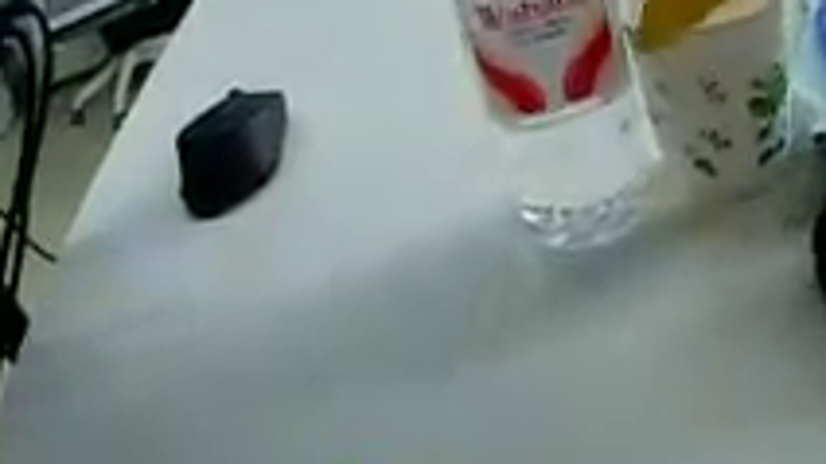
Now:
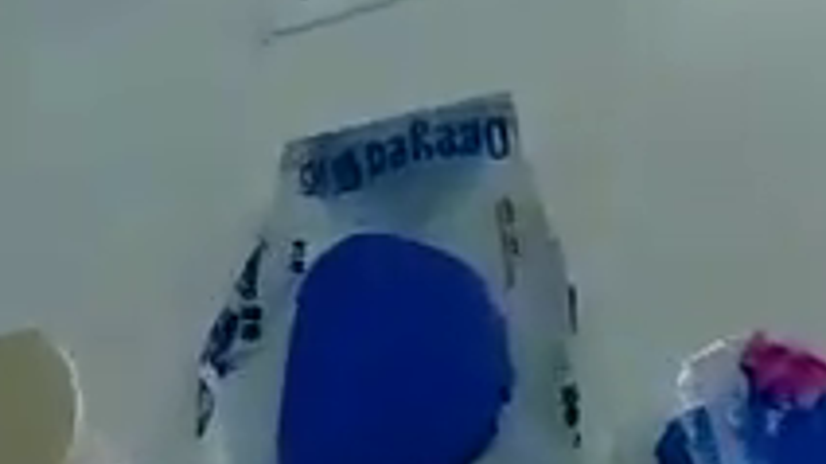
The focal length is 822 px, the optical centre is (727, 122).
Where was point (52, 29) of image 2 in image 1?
out of view
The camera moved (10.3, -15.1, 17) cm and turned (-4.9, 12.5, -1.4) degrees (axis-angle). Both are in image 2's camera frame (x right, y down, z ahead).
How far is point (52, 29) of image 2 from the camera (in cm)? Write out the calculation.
Match in image 1: out of view, so can't triangulate
Estimated depth ≈ 41.8 cm
